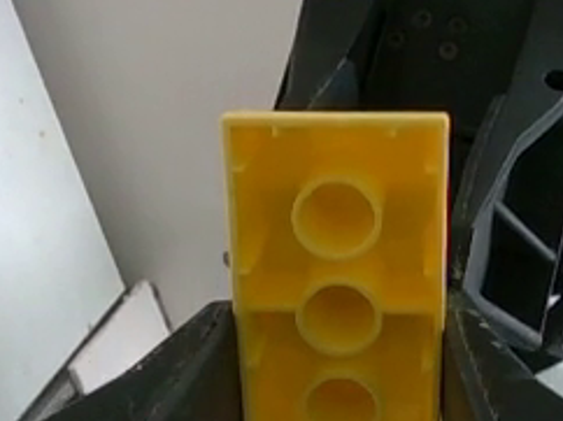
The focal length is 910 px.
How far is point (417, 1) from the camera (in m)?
0.256
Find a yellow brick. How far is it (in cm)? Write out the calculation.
Position in the image: (336, 194)
Edges: (233, 303), (443, 303)
Apparent size = 443 - 233 = 210 px
True size ~ 3.2 cm
Depth = focal length * true size / apparent size = 910 * 3.2 / 210 = 13.9 cm
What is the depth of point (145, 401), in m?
0.100
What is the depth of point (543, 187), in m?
0.235
